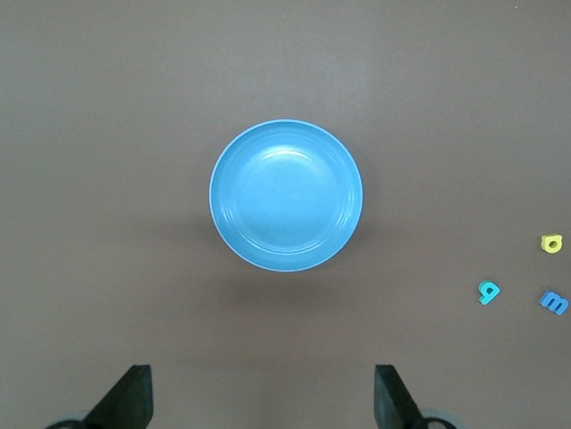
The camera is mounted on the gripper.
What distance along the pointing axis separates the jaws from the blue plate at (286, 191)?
Around 35.2 centimetres.
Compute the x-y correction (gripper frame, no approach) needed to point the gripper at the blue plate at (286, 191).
Right by 0.8 centimetres and up by 8.4 centimetres.
